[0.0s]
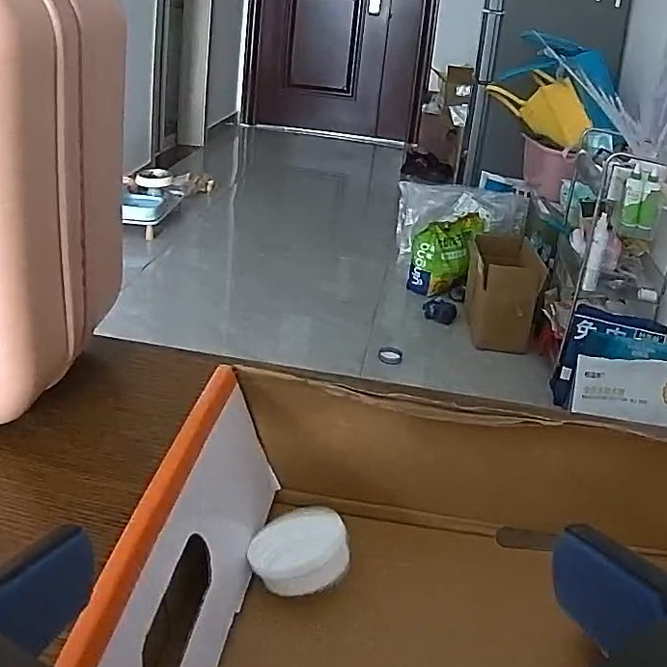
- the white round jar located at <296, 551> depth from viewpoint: 11.1 in
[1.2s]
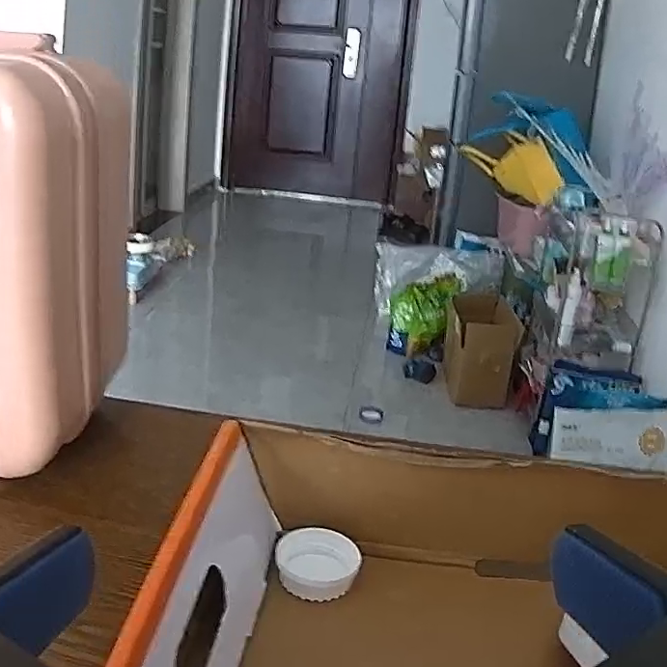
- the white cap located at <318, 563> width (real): 1.7 in
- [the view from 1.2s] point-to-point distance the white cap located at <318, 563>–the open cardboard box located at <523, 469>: 4.4 in
